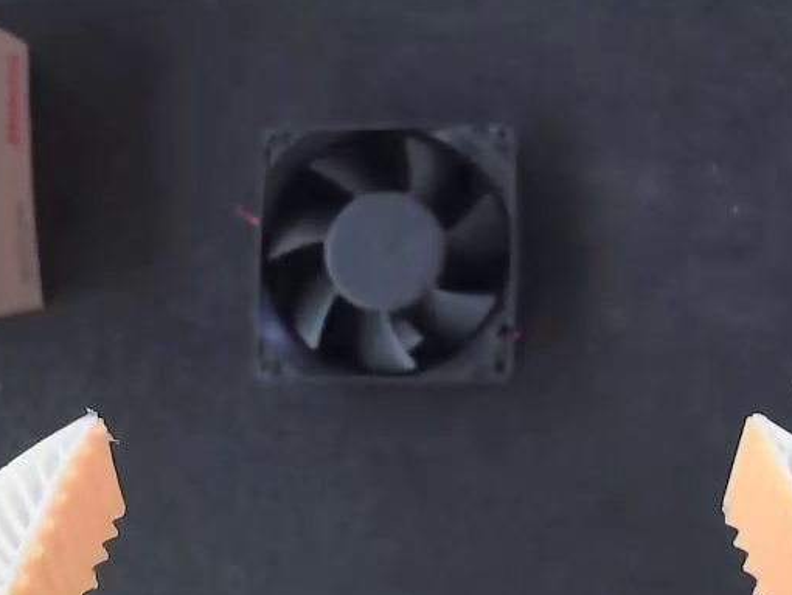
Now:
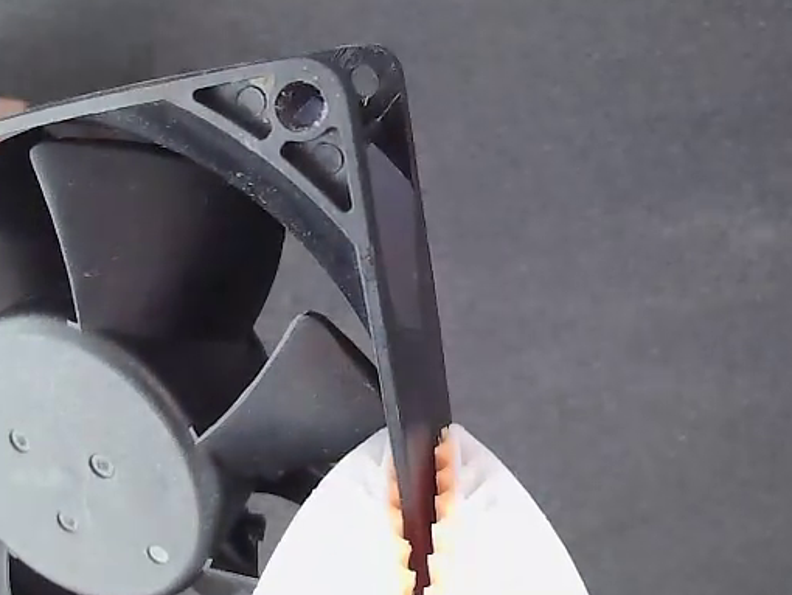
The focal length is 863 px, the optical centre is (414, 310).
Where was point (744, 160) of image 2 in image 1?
[627, 131]
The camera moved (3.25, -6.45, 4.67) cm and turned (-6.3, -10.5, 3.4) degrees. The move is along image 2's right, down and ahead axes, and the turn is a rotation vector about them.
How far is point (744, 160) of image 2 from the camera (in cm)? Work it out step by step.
Same point in image 1: (627, 131)
Lens distortion: too large to triangulate
Depth by eye ≈ 24.8 cm
